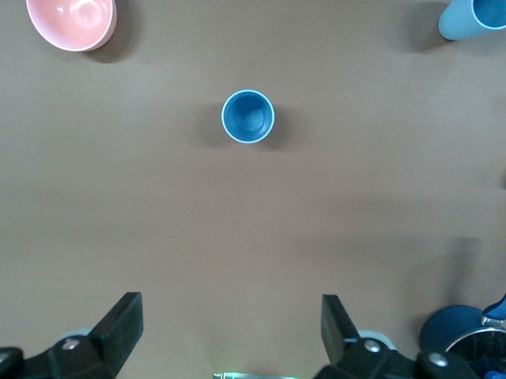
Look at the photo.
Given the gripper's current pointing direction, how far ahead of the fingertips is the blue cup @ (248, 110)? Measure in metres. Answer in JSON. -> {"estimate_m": 0.410}
